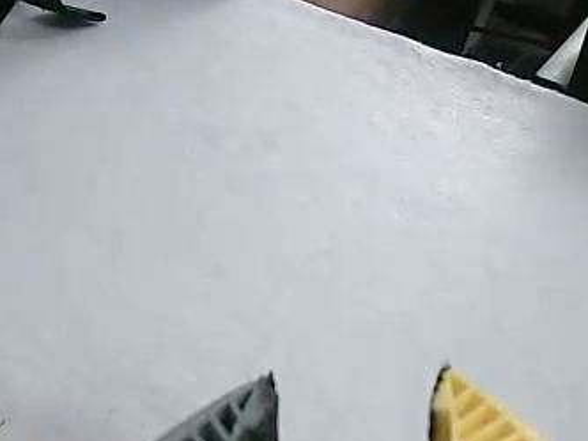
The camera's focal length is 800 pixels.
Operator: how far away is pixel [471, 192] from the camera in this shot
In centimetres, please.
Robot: 38.6 cm
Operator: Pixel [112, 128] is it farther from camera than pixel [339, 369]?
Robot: yes
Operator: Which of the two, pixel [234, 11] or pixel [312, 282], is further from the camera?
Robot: pixel [234, 11]
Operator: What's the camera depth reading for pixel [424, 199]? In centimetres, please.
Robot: 37.7 cm
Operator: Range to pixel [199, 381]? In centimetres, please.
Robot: 28.6 cm
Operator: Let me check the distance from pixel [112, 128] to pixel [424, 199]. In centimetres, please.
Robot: 15.4 cm
